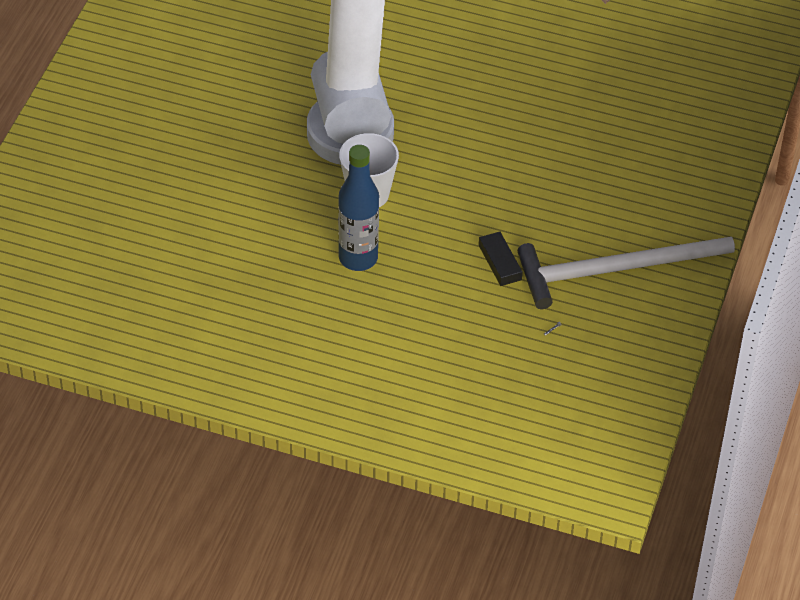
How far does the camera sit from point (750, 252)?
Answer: 5.07 meters
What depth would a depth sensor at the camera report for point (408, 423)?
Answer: 3.74 meters
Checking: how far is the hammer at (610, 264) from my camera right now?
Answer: 3.91 meters
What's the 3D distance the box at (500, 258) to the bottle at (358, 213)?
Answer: 0.24 meters
